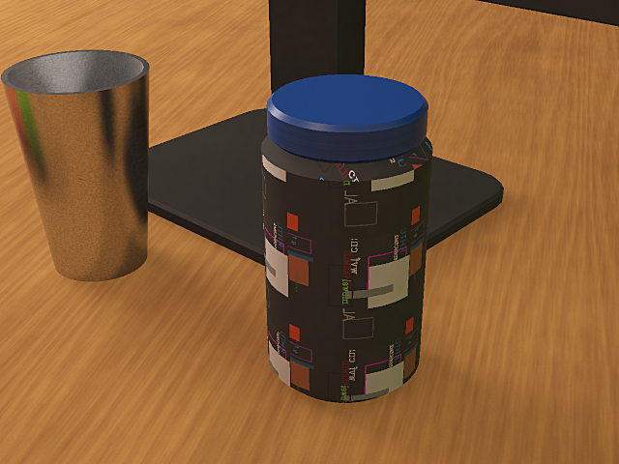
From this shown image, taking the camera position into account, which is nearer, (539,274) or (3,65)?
(539,274)

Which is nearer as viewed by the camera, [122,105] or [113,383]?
[113,383]

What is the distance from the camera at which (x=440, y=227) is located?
501 mm

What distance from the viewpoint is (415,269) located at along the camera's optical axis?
14.10 inches

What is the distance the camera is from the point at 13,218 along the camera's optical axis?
0.535 m

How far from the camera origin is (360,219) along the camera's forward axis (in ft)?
1.090

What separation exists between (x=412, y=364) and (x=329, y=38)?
0.706 ft

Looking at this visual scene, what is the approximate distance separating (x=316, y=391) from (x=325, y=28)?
231 mm

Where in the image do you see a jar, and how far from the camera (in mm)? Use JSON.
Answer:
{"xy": [345, 234], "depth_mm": 335}

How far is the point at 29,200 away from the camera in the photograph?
0.558 meters

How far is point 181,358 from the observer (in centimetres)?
40.9

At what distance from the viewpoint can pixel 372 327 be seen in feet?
1.169

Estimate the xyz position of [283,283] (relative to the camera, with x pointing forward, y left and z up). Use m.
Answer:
(0.358, 0.010, -0.021)

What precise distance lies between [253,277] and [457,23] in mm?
544

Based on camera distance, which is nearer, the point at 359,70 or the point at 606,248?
the point at 606,248

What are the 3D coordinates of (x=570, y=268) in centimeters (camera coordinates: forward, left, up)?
(47.9, -14.1, -2.0)

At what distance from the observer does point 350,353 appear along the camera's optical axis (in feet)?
1.183

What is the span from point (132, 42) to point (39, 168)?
1.518 feet
